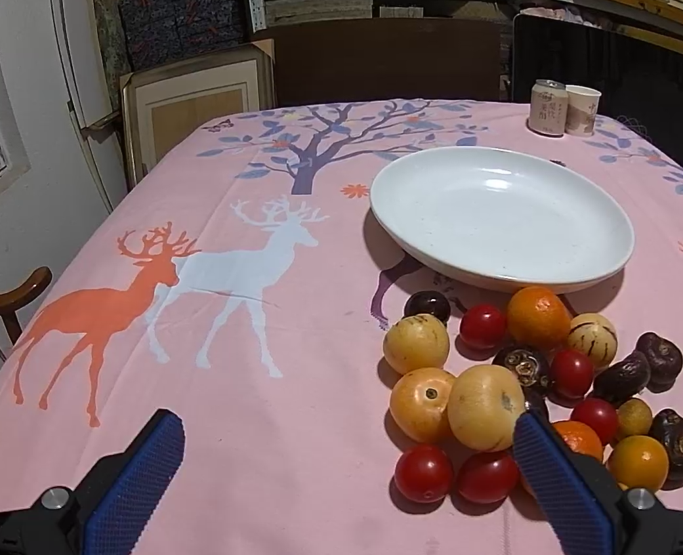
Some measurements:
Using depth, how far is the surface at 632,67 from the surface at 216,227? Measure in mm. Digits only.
1570
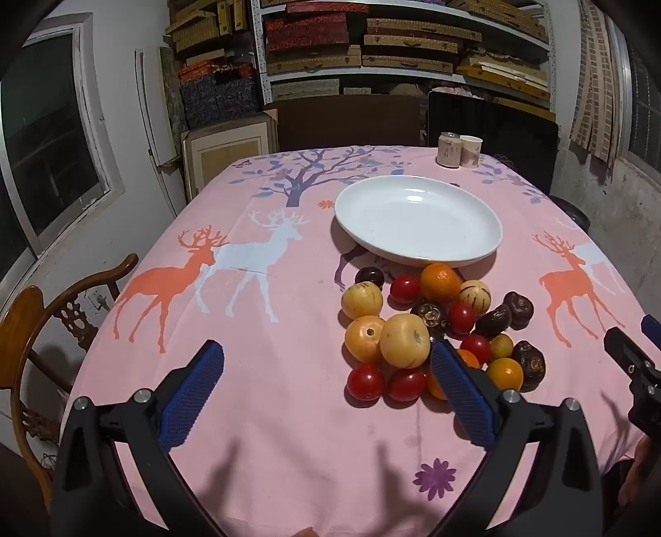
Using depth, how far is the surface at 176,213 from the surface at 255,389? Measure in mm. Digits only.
1646
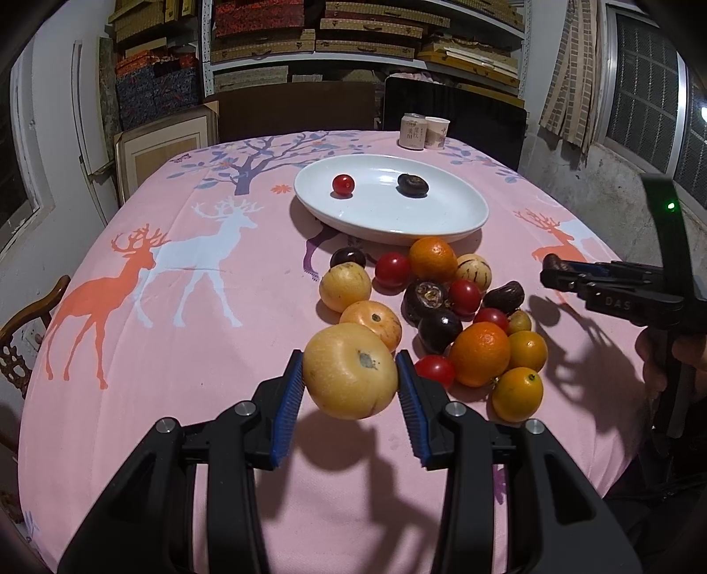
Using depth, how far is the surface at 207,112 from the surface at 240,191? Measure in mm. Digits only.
1115
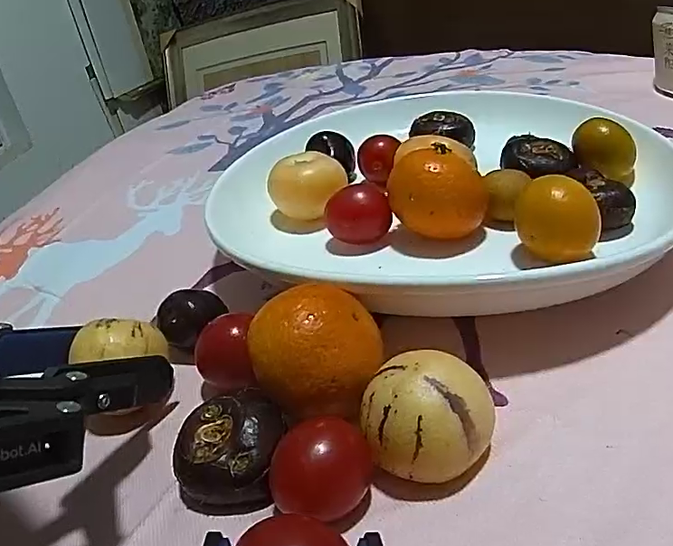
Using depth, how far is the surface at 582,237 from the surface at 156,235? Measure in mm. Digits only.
266
